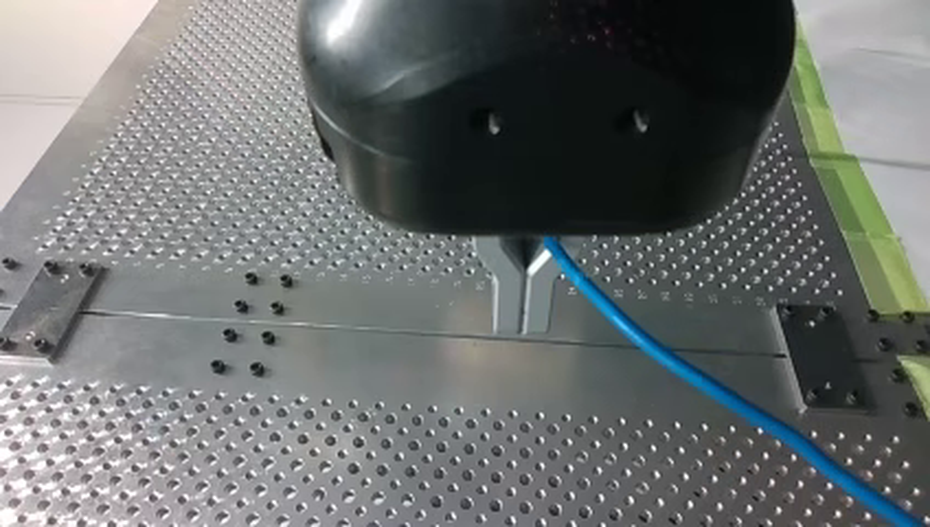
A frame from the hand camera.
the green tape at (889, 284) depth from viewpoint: 23 inches
